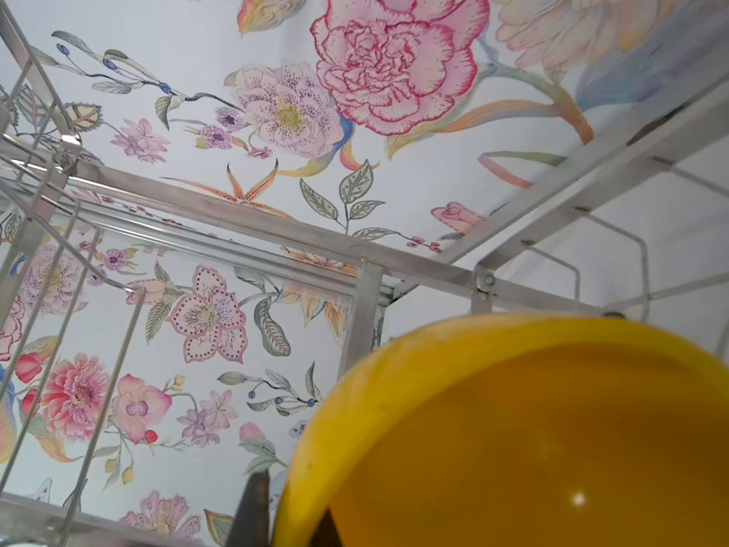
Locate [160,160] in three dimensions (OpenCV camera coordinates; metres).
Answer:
(-0.280, -0.146, 0.478)

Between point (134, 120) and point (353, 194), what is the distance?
280mm

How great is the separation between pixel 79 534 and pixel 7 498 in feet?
0.13

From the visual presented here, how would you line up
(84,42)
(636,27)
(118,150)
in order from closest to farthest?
(636,27)
(84,42)
(118,150)

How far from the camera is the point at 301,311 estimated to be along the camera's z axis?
0.71 metres

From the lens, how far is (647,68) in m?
0.30

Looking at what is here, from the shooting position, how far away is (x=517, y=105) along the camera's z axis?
339 millimetres

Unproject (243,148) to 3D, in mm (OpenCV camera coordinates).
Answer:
(-146, -140, 436)

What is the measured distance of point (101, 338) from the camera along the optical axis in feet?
1.92

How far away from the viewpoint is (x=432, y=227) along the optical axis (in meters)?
0.53

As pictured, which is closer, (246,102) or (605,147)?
(605,147)

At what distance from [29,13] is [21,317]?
487mm

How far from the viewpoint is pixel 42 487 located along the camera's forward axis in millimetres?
503

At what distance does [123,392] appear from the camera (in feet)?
1.89

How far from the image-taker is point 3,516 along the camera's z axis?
13.5 cm

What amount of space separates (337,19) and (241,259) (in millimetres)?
470

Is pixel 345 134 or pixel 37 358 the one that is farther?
pixel 37 358

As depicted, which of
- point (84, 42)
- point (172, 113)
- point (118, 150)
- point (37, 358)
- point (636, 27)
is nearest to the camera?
point (636, 27)

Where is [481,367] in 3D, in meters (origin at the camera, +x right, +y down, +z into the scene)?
(0.019, 0.015, 0.071)

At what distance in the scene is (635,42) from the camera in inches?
11.20

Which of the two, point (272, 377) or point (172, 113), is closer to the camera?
point (172, 113)

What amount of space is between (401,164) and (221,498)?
1.801 feet

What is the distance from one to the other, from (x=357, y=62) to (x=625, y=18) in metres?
0.17
